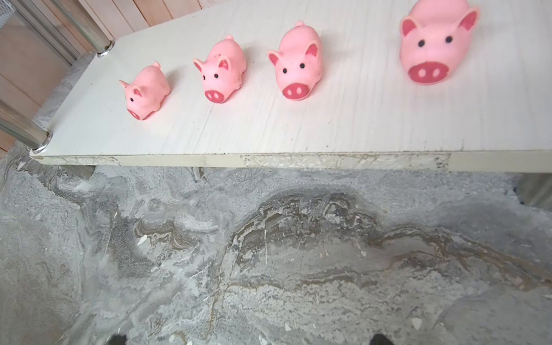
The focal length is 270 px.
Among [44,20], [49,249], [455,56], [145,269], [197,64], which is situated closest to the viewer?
[455,56]

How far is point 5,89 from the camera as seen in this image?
1.758 ft

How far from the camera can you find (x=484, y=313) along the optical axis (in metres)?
0.154

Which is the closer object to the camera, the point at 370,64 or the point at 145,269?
the point at 370,64

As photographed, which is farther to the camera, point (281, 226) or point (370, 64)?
point (281, 226)

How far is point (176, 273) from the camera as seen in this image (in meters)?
0.232

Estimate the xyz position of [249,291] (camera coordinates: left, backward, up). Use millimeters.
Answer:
(21, -202, -86)

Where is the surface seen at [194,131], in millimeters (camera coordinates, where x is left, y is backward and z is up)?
(69, -222, 31)

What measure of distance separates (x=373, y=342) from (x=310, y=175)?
0.510 ft

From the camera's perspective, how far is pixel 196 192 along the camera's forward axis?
0.912ft

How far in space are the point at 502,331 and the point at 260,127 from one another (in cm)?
17.6

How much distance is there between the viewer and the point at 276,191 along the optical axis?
0.801 feet

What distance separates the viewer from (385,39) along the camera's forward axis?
0.198 meters

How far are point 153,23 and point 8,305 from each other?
1.724ft

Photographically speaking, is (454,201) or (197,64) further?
(197,64)

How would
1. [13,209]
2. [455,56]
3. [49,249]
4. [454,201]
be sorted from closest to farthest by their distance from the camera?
1. [455,56]
2. [454,201]
3. [49,249]
4. [13,209]

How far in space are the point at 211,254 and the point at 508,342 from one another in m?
0.197

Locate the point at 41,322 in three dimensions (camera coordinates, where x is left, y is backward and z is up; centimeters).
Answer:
(24.8, -25.3, -14.8)

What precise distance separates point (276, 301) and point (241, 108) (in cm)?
13.9

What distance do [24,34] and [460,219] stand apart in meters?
0.836

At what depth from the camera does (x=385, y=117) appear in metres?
0.166

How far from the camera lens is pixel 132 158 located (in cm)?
24.0

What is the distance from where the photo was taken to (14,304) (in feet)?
0.919
